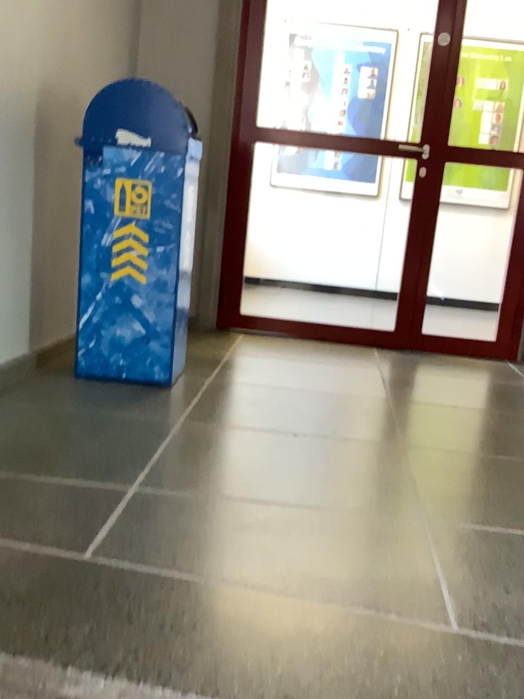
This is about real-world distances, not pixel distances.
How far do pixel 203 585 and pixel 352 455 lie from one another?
1007 millimetres

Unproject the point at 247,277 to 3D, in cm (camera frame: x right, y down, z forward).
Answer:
(-8, -40, 484)

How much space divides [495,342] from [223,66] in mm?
2055

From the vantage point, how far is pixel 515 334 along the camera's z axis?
4.66 metres

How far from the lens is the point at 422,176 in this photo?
178 inches

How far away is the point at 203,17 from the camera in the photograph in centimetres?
457

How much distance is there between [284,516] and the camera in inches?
80.1

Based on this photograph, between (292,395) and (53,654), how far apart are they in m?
1.98

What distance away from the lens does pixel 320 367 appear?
3966 millimetres

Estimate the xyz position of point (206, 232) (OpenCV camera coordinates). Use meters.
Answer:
(-0.29, -0.62, 4.71)

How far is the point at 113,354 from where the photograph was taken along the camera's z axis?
3.23 metres

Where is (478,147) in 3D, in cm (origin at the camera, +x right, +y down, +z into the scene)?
(118, -110, 472)

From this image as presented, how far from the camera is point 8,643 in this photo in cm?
142

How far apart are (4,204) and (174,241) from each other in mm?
631

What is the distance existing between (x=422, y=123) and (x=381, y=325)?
1113 mm

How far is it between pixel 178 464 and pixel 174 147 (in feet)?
4.42

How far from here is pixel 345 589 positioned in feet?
5.51

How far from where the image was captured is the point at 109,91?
3.28 m
